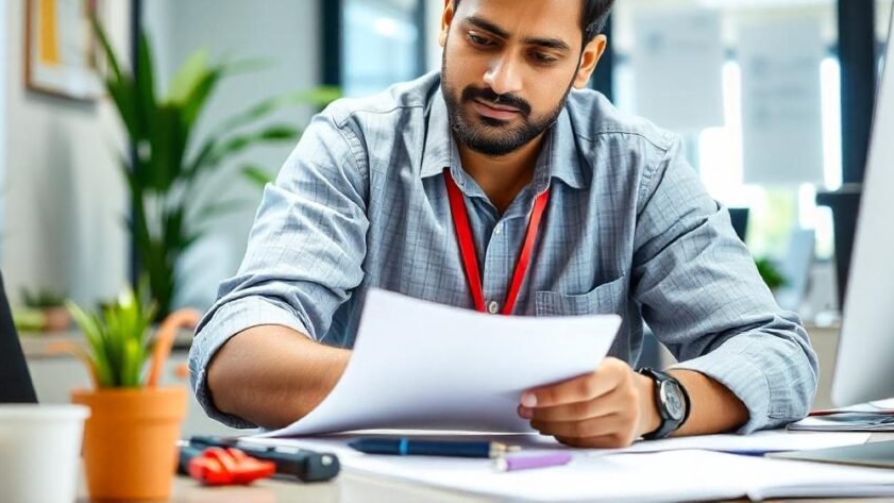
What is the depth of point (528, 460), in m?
1.06
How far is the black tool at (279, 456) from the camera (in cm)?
99.4
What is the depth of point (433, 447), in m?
1.12
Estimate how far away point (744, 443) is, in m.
1.29
